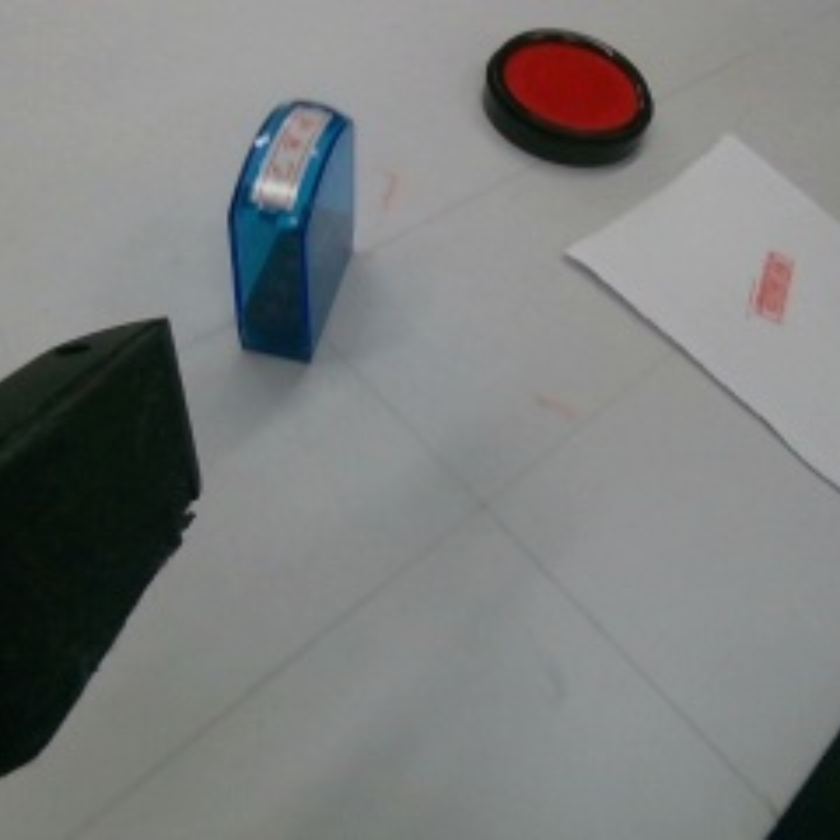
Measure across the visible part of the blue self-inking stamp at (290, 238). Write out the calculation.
True span ≈ 6.9 cm
Opposite edges: (290, 103), (290, 358)
Span in pixels = 358 − 103 = 255 px
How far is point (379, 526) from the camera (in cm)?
20.2
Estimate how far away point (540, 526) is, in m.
0.212
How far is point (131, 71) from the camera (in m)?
0.275
